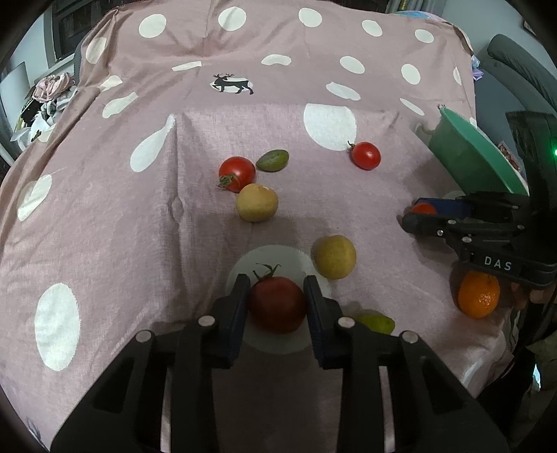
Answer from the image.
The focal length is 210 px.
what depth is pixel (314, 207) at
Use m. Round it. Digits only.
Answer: 0.17
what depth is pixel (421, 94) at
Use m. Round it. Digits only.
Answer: 0.43
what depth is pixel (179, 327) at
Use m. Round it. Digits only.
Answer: 0.08
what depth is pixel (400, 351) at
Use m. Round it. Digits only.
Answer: 0.06
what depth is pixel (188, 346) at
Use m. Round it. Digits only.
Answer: 0.06
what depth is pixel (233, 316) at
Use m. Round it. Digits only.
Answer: 0.08
